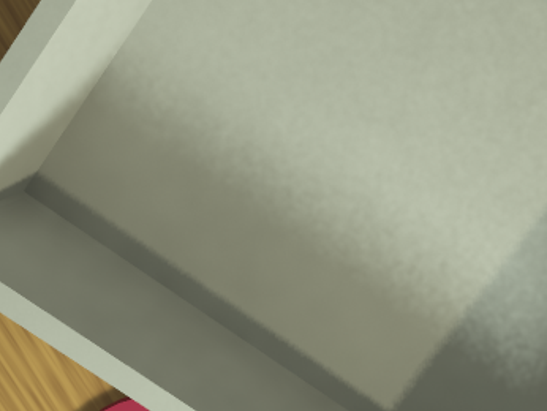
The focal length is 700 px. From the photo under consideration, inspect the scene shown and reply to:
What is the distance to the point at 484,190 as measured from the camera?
0.828 feet

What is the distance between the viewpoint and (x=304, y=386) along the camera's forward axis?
0.264 metres

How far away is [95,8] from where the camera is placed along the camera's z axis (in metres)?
0.199

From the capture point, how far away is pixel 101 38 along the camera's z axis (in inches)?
8.80

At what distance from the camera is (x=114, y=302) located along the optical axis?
22.8 cm

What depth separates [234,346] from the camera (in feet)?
0.840

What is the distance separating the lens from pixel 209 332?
0.253m

